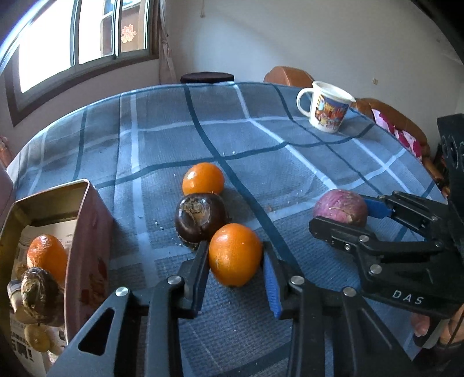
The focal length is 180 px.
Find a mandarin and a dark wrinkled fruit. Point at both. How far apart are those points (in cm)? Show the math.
Mandarin: at (235, 248), depth ≈ 9.9 cm
Dark wrinkled fruit: at (200, 214), depth ≈ 12.8 cm
Difference in the image plane ≈ 3.1 cm
Depth difference = 12.8 − 9.9 = 2.9 cm
Straight-line distance = √(difference in the image plane² + depth difference²) = √(3.1² + 2.9²) = 4.2 cm
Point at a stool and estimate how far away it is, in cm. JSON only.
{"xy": [206, 77], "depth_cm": 157.3}
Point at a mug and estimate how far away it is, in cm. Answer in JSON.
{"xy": [331, 102], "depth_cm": 27.7}
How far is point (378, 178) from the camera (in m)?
0.23
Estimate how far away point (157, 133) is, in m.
0.24
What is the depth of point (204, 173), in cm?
15.4
